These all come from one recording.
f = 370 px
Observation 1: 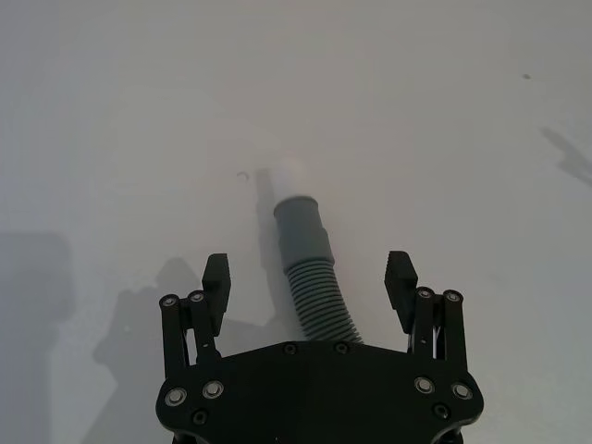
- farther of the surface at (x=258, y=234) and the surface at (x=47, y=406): the surface at (x=258, y=234)
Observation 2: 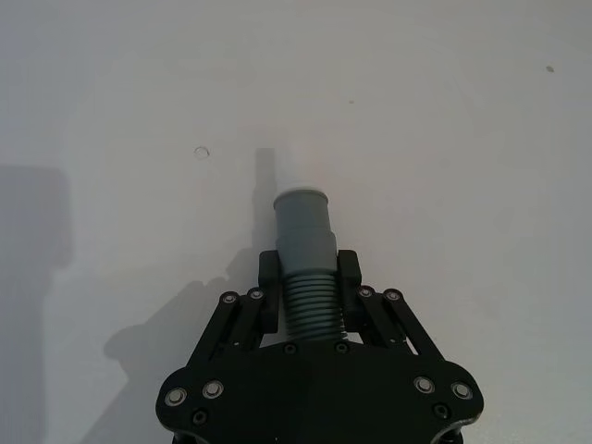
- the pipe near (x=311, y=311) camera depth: 15.1 cm
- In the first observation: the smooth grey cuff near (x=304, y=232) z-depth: 19.2 cm
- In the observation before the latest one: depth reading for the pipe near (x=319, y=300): 17.8 cm
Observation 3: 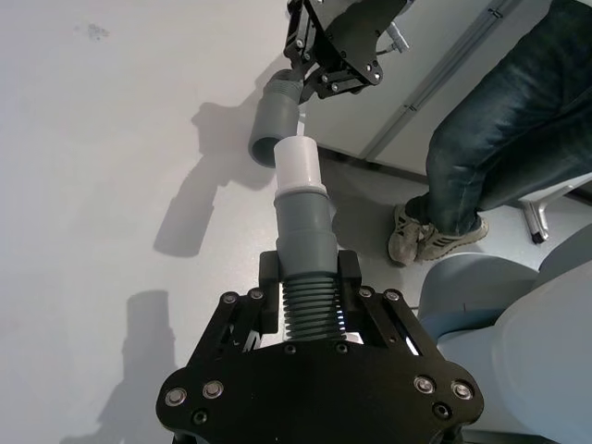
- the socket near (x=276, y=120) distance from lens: 23.2 cm
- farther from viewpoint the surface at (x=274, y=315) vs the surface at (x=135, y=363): the surface at (x=135, y=363)
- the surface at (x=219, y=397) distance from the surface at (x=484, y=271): 44.7 cm
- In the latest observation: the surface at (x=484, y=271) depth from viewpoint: 46.3 cm
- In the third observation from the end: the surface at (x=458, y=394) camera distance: 9.9 cm
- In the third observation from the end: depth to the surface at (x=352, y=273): 21.5 cm
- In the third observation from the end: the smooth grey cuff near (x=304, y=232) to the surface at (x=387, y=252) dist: 6.2 cm
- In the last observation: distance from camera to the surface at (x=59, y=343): 21.2 cm
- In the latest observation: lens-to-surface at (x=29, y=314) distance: 21.4 cm
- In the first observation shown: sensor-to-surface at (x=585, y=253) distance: 24.0 cm
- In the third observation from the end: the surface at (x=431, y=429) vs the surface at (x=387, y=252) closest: the surface at (x=431, y=429)
